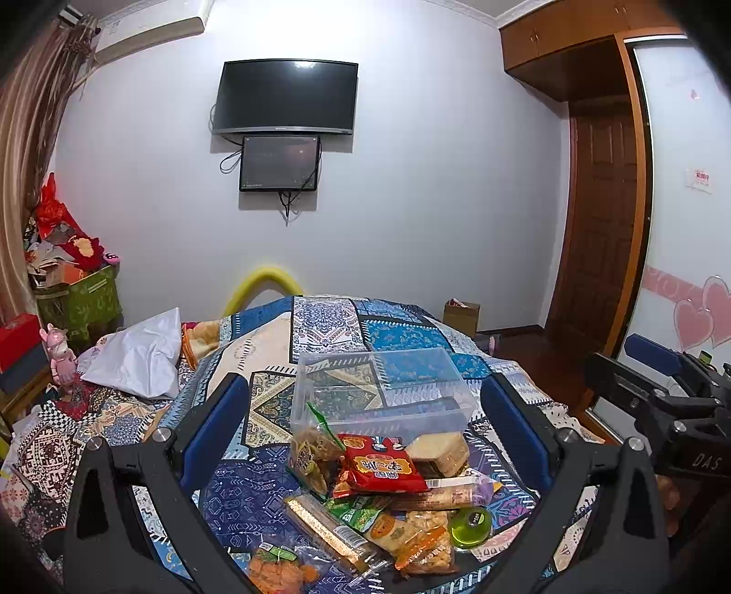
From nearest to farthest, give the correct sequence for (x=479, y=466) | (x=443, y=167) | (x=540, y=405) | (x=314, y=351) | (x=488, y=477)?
1. (x=488, y=477)
2. (x=479, y=466)
3. (x=540, y=405)
4. (x=314, y=351)
5. (x=443, y=167)

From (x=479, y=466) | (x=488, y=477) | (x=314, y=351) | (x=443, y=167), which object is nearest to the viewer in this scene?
(x=488, y=477)

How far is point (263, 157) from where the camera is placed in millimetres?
1196

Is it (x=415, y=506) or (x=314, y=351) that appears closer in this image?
(x=415, y=506)

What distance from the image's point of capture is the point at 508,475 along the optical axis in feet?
0.94

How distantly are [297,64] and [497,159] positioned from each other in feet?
4.46

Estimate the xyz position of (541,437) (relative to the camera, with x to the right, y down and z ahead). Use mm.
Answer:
(55, 45, 68)

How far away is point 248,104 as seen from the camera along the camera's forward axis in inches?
42.35

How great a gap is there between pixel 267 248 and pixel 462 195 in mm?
1190

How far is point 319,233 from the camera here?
1469mm

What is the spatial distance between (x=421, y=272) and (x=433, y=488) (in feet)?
4.92

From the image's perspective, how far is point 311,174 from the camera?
128.6 cm

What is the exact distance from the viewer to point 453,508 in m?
0.23

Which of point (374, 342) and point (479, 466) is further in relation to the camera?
point (374, 342)

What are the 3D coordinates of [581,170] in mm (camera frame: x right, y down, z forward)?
(1644, -954, 1513)

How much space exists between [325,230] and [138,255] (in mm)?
1133

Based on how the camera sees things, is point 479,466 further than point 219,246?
No

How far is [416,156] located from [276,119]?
2.610ft

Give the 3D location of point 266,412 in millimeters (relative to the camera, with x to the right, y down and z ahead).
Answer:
(-171, 201, 429)

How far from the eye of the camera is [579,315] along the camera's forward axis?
1.68 metres

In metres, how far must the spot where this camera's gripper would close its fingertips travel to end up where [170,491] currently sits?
0.10

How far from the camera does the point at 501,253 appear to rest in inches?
70.81

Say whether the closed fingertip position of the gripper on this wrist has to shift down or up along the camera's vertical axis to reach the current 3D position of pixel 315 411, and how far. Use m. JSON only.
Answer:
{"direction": "down", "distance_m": 0.103}

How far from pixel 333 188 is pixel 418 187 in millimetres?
490

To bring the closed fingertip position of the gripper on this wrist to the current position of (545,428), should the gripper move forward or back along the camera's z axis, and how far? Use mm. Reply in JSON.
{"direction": "back", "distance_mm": 60}

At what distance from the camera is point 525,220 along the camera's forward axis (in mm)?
1761

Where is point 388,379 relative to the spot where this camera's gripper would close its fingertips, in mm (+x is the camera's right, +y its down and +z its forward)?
(42, 125, 386)
